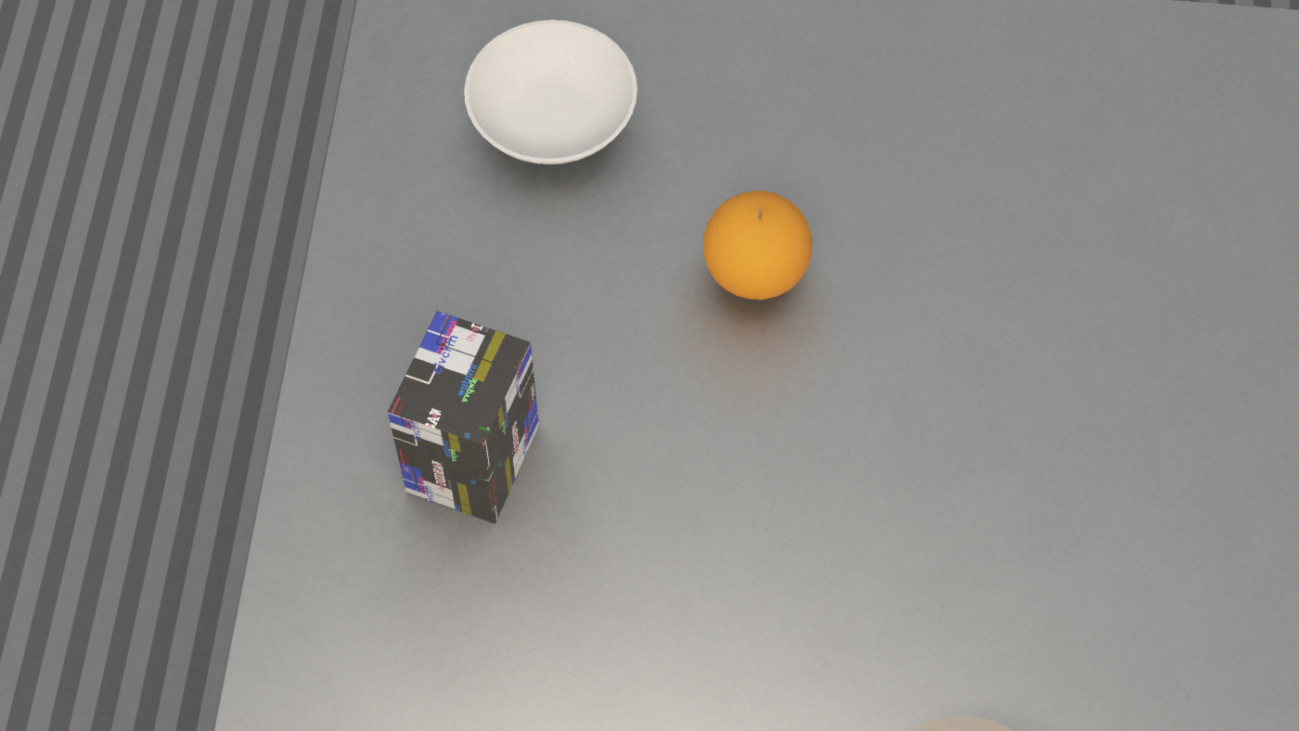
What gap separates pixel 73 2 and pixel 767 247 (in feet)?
4.089

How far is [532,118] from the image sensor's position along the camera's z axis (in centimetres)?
159.3

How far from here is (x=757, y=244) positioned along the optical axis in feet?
4.828

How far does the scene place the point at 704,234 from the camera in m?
1.503

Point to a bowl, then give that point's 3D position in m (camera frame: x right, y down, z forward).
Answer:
[550, 91], at (-0.072, -0.199, 1.604)

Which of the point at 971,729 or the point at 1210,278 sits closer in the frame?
the point at 971,729

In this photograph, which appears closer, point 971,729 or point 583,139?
point 971,729

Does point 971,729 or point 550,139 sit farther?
point 550,139

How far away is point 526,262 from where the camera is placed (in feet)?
5.056

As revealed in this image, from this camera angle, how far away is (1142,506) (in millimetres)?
1453

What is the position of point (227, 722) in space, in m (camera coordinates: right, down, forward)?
(-0.263, 0.223, 1.384)

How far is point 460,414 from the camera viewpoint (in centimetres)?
135.2

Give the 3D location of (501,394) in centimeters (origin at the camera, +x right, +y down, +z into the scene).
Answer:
(-9.1, 1.8, 135.8)

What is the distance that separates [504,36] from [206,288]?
780mm

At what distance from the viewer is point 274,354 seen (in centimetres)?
223.4

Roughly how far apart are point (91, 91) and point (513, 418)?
116.1cm

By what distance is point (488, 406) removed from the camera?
135.4 centimetres

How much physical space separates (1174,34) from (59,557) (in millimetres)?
1158
